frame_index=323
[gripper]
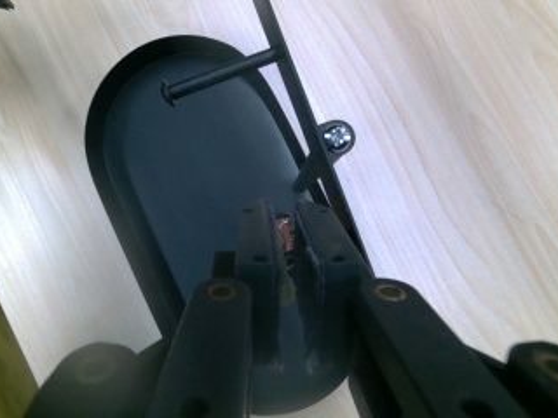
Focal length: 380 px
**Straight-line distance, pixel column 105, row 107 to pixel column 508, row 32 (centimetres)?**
32 cm

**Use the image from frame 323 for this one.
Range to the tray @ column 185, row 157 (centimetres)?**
31 cm

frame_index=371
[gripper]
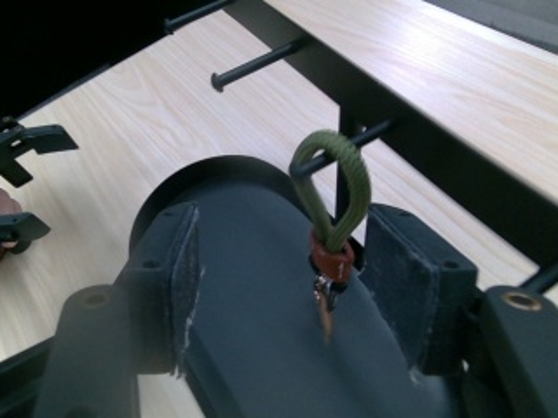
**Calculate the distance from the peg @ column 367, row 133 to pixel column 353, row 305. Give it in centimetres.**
18 cm

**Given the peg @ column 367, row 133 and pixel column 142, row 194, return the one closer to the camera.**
the peg @ column 367, row 133

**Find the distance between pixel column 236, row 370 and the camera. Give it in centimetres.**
27 cm

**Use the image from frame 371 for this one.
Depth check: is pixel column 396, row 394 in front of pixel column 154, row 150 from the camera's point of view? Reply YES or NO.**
YES

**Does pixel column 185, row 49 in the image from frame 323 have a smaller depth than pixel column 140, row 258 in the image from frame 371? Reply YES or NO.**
NO

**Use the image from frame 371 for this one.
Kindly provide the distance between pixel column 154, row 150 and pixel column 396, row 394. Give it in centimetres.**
31 cm

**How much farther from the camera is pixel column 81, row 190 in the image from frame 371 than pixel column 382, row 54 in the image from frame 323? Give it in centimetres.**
6 cm

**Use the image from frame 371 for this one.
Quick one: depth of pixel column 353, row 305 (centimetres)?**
29 cm

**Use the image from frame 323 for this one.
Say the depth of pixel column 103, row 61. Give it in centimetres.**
31 cm

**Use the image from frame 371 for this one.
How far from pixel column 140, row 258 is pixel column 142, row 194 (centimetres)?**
31 cm

